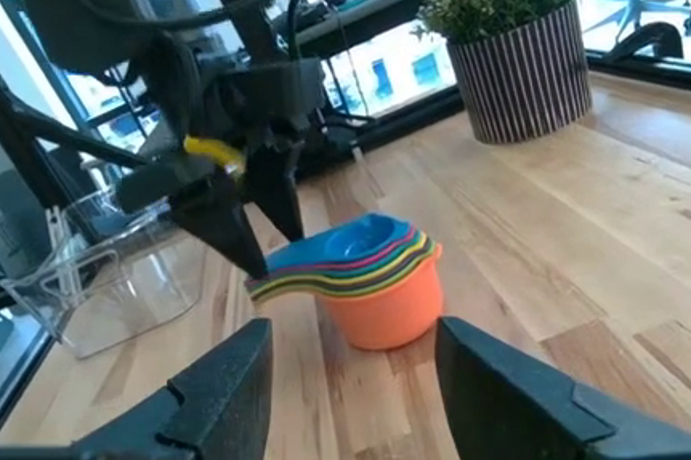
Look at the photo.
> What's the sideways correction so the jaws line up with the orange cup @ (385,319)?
3.8 cm right
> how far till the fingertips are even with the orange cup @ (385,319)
21.3 cm
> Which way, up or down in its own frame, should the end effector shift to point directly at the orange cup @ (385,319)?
down
